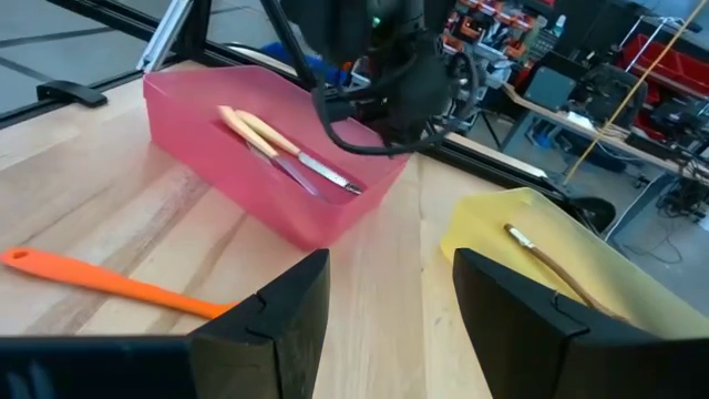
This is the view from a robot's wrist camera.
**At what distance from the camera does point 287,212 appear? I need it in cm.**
about 32.4 cm

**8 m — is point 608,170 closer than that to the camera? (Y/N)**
Y

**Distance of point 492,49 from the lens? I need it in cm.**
about 194.4 cm

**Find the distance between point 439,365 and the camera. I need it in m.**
about 0.291 m

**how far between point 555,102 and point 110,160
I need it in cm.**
about 227.1 cm

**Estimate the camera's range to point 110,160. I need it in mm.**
about 336 mm

